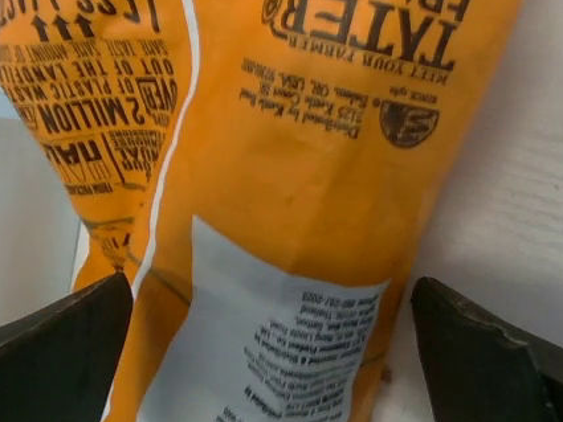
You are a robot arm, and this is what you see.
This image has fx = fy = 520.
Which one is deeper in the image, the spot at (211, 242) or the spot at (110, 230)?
the spot at (110, 230)
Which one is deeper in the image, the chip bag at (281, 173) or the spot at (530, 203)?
the spot at (530, 203)
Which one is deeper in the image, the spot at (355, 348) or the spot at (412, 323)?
the spot at (412, 323)
